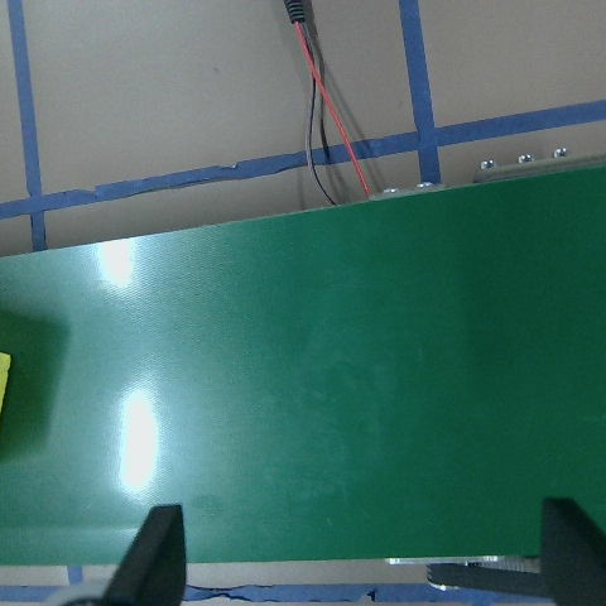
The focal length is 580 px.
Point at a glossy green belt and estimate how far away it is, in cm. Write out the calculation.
Pixel: (370, 379)
Opposite edges: (304, 213), (313, 558)
Span in pixels = sqrt((313 - 304)**2 + (558 - 213)**2) = 345 px
Physical span ~ 14.8 cm
Distance = focal length * physical span / span in pixels = 580 * 14.8 / 345 = 24.9 cm
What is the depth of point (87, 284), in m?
0.276
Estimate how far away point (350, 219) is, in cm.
25.0
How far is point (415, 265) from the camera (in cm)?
24.4
